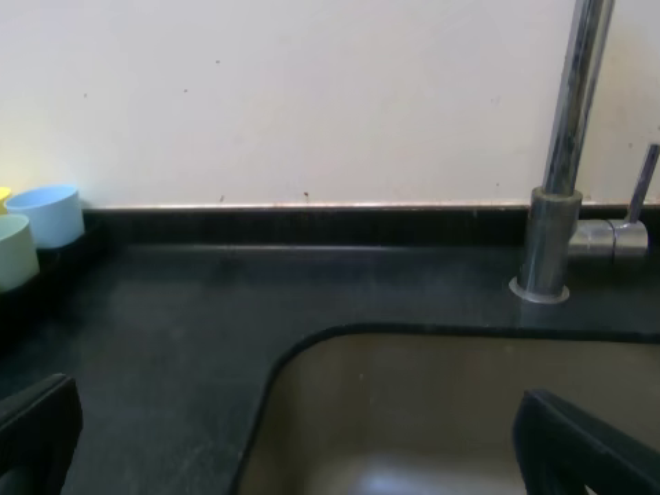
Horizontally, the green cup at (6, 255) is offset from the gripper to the left.
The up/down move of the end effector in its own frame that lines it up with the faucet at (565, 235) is 8.4 centimetres down.
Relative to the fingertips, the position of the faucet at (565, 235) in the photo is higher.
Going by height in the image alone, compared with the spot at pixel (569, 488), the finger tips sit higher.
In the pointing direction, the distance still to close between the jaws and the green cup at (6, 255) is 27.2 centimetres.
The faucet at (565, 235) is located 33.4 centimetres from the end effector's fingertips.
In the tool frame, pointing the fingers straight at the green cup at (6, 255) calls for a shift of 26.9 centimetres to the left and 11.8 centimetres down.
